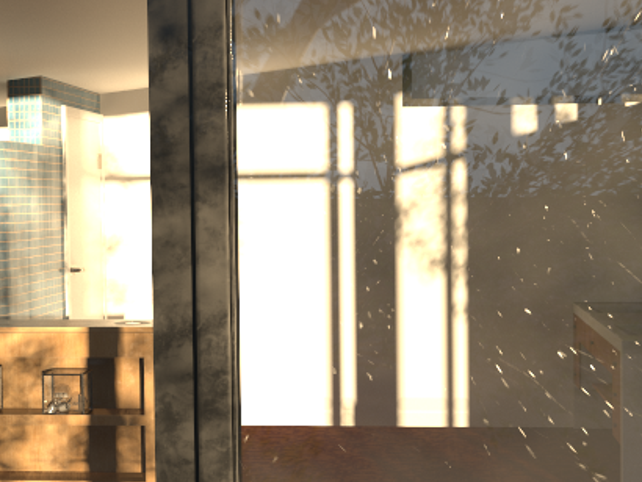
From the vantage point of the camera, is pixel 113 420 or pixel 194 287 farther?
pixel 113 420

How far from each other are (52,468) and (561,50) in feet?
12.2

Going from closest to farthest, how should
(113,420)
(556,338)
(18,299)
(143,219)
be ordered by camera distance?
1. (556,338)
2. (113,420)
3. (18,299)
4. (143,219)

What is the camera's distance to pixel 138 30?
6.20m

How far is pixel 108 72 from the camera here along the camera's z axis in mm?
7651

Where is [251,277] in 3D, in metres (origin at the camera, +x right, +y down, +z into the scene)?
(-0.10, 0.05, 1.95)

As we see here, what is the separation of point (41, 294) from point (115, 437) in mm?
2358

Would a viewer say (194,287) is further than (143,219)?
No

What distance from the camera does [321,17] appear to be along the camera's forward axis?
6.33 feet

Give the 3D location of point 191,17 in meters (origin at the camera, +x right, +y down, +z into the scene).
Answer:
(-0.18, -0.31, 1.94)

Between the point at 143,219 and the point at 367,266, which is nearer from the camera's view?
the point at 367,266

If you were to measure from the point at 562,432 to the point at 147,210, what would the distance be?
22.8 feet

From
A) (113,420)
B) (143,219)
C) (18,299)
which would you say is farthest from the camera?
(143,219)

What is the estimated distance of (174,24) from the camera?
6.56 feet

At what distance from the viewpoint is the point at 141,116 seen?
28.5 feet

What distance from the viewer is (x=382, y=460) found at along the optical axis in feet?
6.38

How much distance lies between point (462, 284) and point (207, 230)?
36cm

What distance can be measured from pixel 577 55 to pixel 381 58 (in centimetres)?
27

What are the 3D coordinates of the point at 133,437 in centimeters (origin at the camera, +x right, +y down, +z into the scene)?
(-70, 74, 515)

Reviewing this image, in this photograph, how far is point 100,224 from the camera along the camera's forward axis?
28.4ft

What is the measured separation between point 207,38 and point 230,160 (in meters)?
0.17

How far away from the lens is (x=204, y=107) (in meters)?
1.94

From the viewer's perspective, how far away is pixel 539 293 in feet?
6.29
